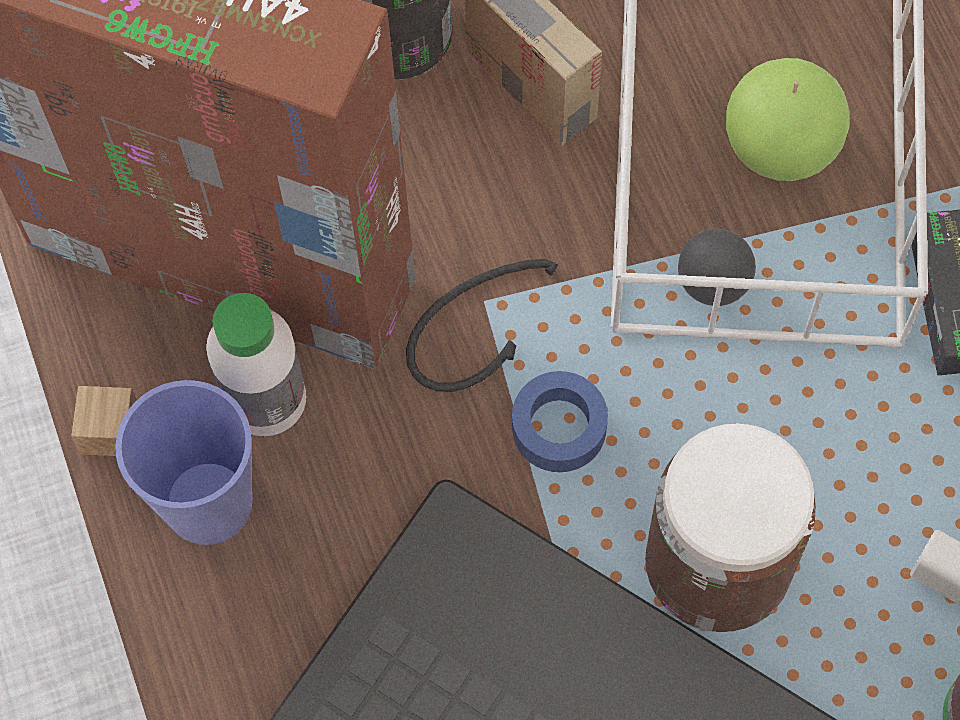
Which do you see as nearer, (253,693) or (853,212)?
(253,693)

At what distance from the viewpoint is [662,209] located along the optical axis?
1.217 meters

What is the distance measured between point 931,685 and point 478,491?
0.259 m

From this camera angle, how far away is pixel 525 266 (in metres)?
1.199

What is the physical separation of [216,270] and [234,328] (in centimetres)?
7.1

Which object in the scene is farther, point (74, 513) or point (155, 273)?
point (74, 513)

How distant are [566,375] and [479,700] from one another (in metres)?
0.184

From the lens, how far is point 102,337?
119.3 cm

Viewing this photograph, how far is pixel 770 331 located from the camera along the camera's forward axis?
3.874 ft

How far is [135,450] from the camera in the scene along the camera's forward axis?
109.1 cm

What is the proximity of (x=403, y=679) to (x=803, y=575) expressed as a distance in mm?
220

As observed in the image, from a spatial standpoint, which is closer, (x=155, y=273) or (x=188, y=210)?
(x=188, y=210)

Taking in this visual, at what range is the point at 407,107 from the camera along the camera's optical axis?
1245mm

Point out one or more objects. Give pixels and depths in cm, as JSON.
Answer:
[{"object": "box", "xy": [215, 154], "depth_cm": 99.9}]

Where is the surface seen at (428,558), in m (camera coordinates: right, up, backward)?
(-0.027, -0.105, -1.128)

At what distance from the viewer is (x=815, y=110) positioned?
1.170 m

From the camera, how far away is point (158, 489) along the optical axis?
113.2cm

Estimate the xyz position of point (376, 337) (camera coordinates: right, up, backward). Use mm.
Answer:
(-56, 12, -1154)
